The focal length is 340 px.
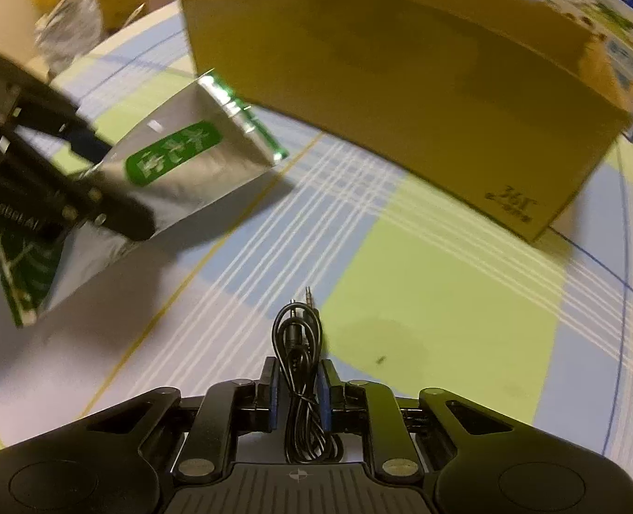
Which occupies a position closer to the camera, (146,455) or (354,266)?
(146,455)

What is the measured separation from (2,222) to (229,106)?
15.0 cm

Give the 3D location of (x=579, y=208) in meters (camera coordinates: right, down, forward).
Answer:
(0.239, -0.049, 0.247)

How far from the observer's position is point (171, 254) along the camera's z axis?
20.2 cm

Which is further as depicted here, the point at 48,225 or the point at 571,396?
the point at 571,396

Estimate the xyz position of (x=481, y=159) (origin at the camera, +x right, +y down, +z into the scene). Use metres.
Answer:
(0.107, -0.064, 0.200)

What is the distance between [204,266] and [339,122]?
0.481ft

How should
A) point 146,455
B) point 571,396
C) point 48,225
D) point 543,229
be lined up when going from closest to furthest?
point 146,455 < point 48,225 < point 571,396 < point 543,229

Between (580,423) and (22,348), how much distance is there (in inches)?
14.47

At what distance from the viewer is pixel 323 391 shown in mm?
104

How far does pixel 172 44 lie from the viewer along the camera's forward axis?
1.165ft

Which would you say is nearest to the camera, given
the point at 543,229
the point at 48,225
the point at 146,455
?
the point at 146,455

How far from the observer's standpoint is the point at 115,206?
0.14m

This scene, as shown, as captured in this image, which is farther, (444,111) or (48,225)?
(444,111)

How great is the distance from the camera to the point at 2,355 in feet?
0.51

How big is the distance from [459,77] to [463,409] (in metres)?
0.17

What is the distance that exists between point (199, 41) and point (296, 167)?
0.15 m

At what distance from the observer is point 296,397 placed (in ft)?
0.42

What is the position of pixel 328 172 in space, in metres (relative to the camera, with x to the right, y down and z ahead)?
(0.009, -0.061, 0.245)

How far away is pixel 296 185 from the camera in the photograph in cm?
23.7

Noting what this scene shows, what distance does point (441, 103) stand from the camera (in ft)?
0.62

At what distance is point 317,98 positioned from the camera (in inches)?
9.60

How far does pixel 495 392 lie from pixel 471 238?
0.337 ft
